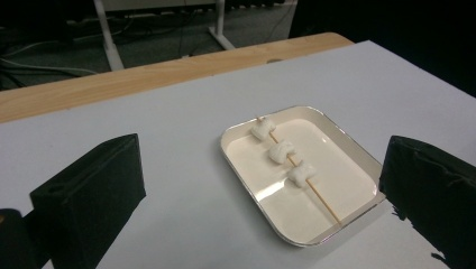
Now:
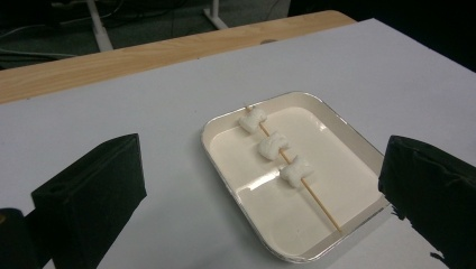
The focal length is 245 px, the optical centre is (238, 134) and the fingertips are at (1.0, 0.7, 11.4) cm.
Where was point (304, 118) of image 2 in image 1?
[308, 128]
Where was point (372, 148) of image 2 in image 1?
[368, 155]
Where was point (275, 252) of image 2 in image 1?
[286, 238]
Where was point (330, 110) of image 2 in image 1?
[330, 122]
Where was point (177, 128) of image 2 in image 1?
[197, 136]
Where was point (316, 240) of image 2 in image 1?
[319, 231]
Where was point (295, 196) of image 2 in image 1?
[300, 194]
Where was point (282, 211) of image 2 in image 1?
[290, 206]
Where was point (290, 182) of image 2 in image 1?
[296, 182]
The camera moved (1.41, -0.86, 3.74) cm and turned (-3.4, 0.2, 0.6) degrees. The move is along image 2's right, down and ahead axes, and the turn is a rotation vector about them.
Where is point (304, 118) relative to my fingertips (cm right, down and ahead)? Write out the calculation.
Match in image 1: (308, 128)
Lens distortion: small
Without the rotation = (308, 128) rotated by (3.4, -0.2, -0.6) degrees = (307, 113)
Shift in y = 113 − 118 = -5 px, too small to triangulate
Estimated depth ≈ 28.2 cm
Right of the camera = (x − centre x) × depth ÷ focal length = (304 − 238) × 28.2 ÷ 245 = 7.6 cm
Down from the camera = (y − centre y) × depth ÷ focal length = (118 − 134) × 28.2 ÷ 245 = -1.8 cm
Offset = (right, down, depth) − fingertips = (7.6, -1.8, 28.2) − (1.0, 0.7, 11.4) = (6.6, -2.5, 16.8) cm
Between the fingers? no
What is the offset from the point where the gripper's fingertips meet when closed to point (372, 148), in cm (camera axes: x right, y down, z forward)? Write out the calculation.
Match in image 1: (368, 155)
Lens distortion: small
Without the rotation = (368, 155) rotated by (3.4, -0.2, -0.6) degrees = (367, 139)
Shift in y = 139 − 148 = -9 px, too small to triangulate
Estimated depth ≈ 24.1 cm
Right of the camera = (x − centre x) × depth ÷ focal length = (372 − 238) × 24.1 ÷ 245 = 13.2 cm
Down from the camera = (y − centre y) × depth ÷ focal length = (148 − 134) × 24.1 ÷ 245 = 1.4 cm
Offset = (right, down, depth) − fingertips = (13.2, 1.4, 24.1) − (1.0, 0.7, 11.4) = (12.2, 0.7, 12.7) cm
Between the fingers? no
